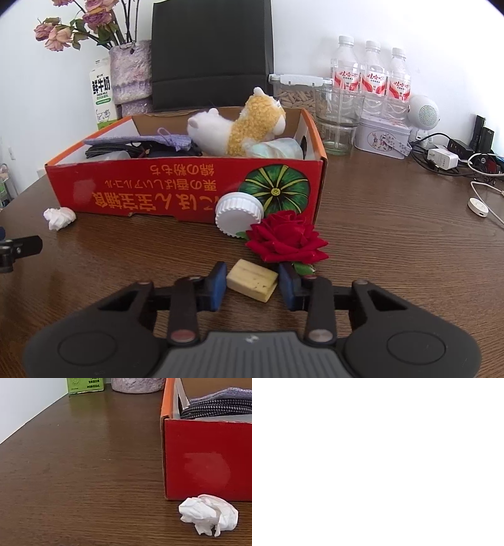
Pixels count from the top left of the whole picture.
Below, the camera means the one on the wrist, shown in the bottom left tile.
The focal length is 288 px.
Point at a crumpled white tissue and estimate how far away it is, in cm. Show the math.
Pixel: (208, 515)
Edge pixels: (178, 510), (237, 520)
Size in the image = √((237 − 178)² + (520 − 510)²) = 60 px
True size ≈ 4.2 cm
Depth = focal length × true size / size in the image = 288 × 4.2 / 60 = 20.2 cm
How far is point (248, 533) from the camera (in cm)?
20.0
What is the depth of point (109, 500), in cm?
23.9
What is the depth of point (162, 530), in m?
0.207
